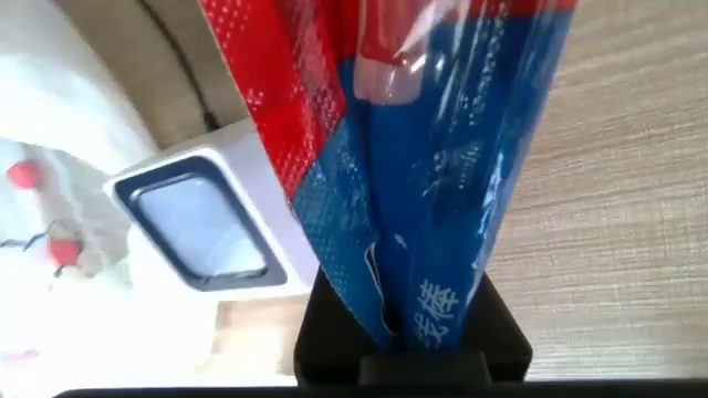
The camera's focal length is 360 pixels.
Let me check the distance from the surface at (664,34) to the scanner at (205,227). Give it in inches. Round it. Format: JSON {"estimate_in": 9}
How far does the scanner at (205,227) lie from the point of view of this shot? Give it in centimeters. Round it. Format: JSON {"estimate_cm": 20}
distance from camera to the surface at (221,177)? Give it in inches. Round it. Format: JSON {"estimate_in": 7}
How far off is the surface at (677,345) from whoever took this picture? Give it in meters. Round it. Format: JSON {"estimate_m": 0.20}
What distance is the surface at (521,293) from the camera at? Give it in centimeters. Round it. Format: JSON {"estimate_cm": 22}
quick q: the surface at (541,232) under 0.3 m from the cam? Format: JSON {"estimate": true}
